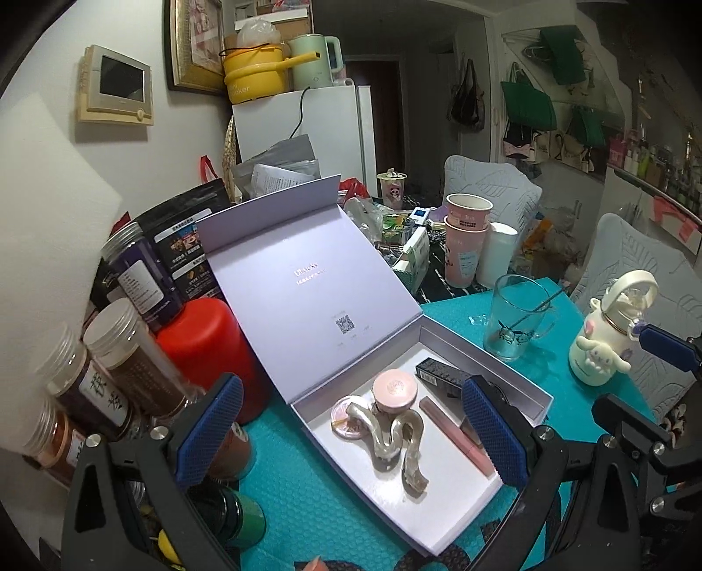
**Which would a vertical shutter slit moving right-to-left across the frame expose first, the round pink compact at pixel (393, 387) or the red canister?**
The round pink compact.

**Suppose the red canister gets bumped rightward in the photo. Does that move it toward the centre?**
Yes.

